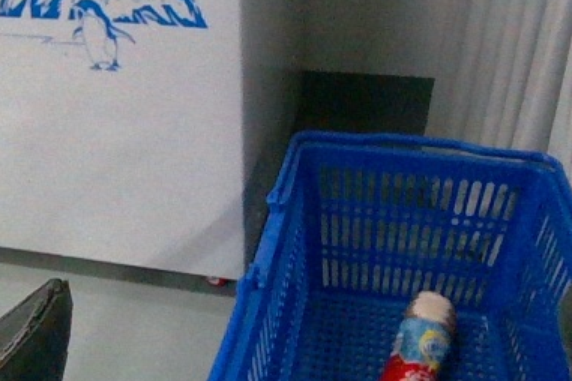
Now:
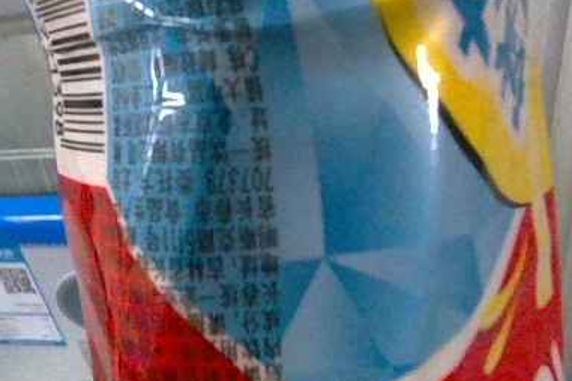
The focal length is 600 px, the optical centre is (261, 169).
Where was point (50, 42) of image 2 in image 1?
out of view
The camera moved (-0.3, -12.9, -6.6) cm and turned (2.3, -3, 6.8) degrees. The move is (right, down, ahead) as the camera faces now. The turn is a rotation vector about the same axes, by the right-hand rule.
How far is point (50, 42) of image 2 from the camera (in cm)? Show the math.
Same point in image 1: out of view, so can't triangulate
Depth ≈ 7.0 cm
